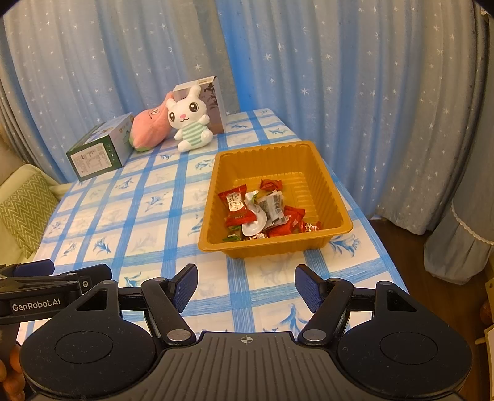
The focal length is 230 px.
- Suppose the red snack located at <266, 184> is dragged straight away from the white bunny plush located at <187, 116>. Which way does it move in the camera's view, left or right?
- right
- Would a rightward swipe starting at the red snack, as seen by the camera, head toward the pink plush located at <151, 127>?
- no
